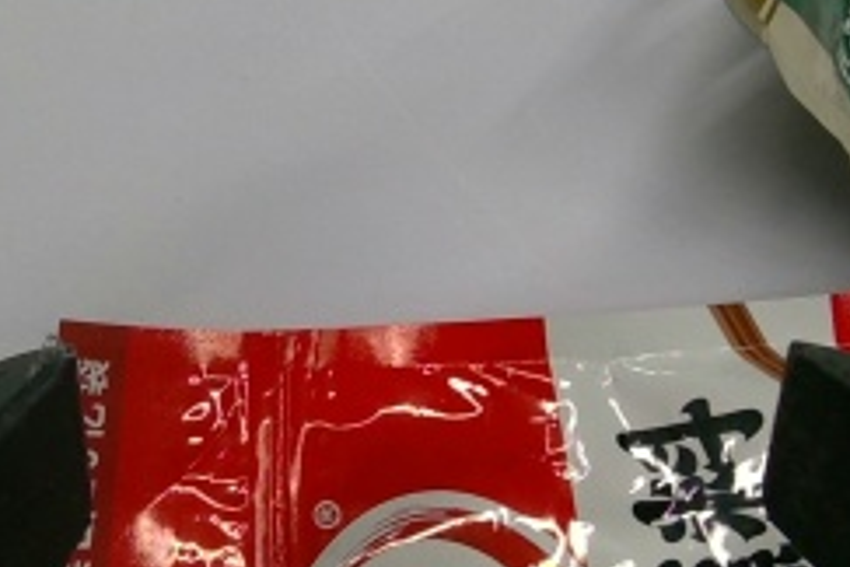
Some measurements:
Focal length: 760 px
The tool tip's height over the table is 5.0 centimeters.
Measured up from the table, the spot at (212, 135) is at 0.0 centimeters.
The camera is 15.3 centimeters above the table.
